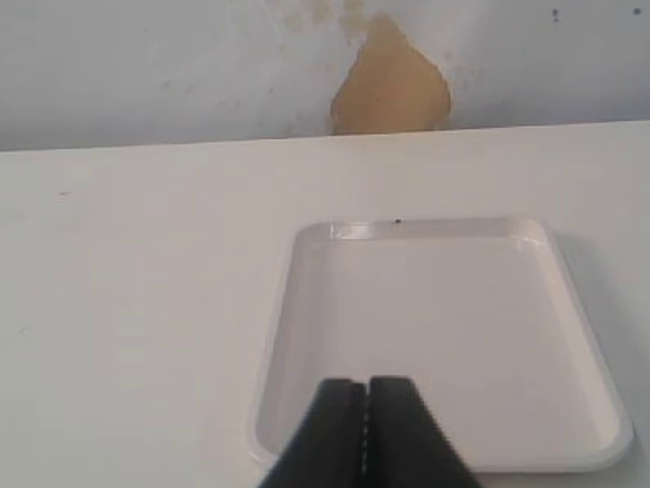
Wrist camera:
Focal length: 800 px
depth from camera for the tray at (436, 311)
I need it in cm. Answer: About 47.4 centimetres
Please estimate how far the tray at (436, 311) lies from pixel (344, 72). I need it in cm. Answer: About 31.3 centimetres
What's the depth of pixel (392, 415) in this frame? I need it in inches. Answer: About 4.0 inches
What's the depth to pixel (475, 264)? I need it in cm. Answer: About 51.6 centimetres
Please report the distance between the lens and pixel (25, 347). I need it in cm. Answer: About 47.4 centimetres
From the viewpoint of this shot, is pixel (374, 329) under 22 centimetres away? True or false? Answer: False
